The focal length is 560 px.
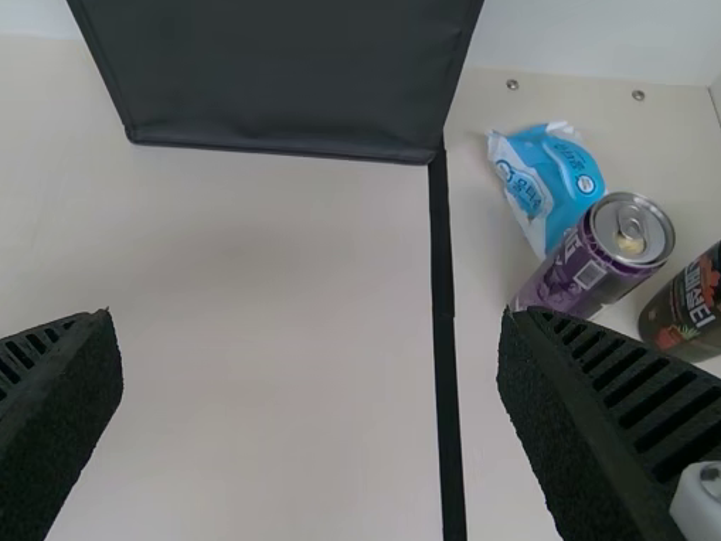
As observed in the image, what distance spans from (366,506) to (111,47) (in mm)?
396

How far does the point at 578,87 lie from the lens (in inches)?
23.91

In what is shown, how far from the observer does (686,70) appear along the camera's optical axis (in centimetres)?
60.3

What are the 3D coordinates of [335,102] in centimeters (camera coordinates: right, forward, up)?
(-2.2, 47.5, 14.2)

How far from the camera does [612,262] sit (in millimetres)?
340

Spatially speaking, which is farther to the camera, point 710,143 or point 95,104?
point 710,143

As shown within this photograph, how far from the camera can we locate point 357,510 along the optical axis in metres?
0.399

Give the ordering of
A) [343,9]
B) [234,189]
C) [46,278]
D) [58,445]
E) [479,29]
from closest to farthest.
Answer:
[58,445] < [343,9] < [46,278] < [234,189] < [479,29]

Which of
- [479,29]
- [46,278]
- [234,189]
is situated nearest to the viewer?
[46,278]

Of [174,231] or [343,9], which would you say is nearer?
[343,9]

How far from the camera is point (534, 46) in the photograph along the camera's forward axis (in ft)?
1.914

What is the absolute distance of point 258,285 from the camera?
1.542 feet

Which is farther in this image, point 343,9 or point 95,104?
point 95,104

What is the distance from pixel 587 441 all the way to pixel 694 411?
1.7 centimetres

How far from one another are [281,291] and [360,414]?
0.122 meters

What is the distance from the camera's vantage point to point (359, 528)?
0.393 m

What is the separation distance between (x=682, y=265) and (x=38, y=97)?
0.634m

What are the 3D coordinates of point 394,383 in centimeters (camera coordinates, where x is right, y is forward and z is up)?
(2.7, 44.4, -9.0)

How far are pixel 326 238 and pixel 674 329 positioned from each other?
0.291 meters

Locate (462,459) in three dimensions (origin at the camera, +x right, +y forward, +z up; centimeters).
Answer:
(7.8, 42.1, -14.5)

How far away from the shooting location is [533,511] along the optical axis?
40.9cm

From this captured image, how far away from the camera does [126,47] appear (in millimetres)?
426

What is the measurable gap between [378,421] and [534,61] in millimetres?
417
